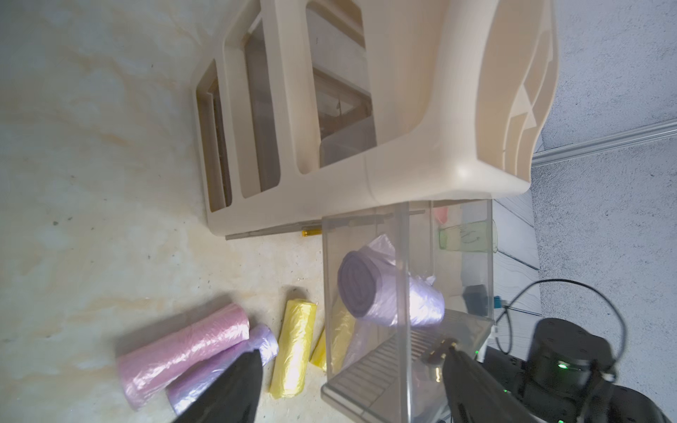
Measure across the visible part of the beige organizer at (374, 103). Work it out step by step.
Actual size ≈ 32.6 cm
Edges: (196, 118), (545, 118)
Apparent size = 545 − 196 = 349 px
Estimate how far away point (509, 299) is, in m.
0.753
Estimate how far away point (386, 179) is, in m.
0.097
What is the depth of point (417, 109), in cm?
9.3
